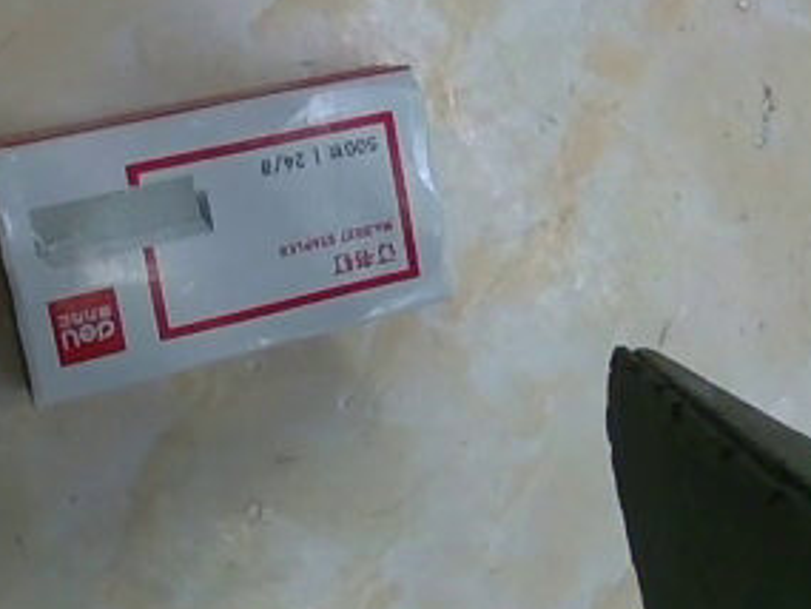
depth at the box ... 16.6 cm
the box real width ... 3.8 cm
the box maximum length ... 6.6 cm
